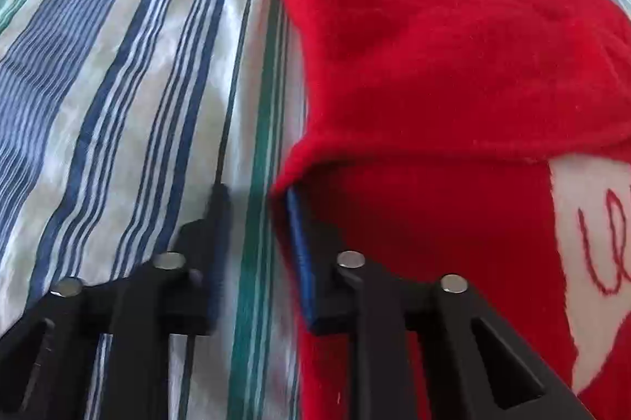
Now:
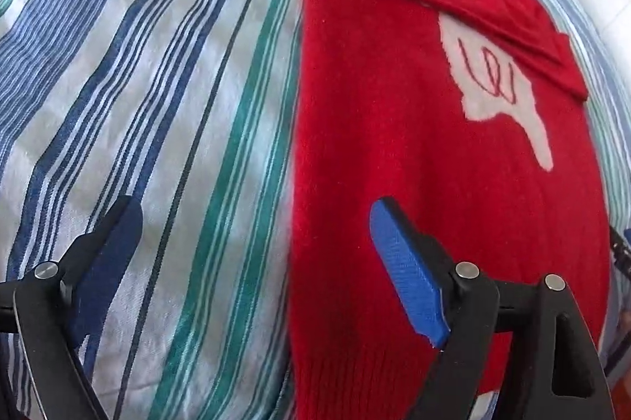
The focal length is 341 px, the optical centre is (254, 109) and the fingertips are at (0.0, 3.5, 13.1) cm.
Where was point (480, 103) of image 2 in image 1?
[599, 341]
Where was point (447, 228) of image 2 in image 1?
out of view
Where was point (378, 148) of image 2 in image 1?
out of view
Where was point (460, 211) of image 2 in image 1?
out of view
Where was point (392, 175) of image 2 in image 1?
out of view
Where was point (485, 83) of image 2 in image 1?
[607, 278]
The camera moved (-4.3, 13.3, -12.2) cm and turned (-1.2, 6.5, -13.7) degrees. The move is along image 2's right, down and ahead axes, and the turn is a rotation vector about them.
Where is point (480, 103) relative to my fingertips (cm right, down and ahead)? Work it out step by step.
Match in image 1: (599, 341)
Lens distortion: too large to triangulate
Estimated depth ≈ 19.6 cm
Right of the camera ≈ 15.5 cm
Down from the camera ≈ -0.5 cm
Offset = (right, down, depth) - fingertips = (15.5, -0.5, 19.6) - (0.0, 3.5, 13.1) = (15.5, -4.0, 6.5) cm
Between the fingers? no
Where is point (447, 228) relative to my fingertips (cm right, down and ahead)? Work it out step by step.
Match in image 1: out of view, so can't triangulate
Estimated depth ≈ 14.1 cm
Right of the camera ≈ 9.5 cm
Down from the camera ≈ 5.9 cm
Offset = (right, down, depth) - fingertips = (9.5, 5.9, 14.1) - (0.0, 3.5, 13.1) = (9.5, 2.4, 1.0) cm
Between the fingers? no
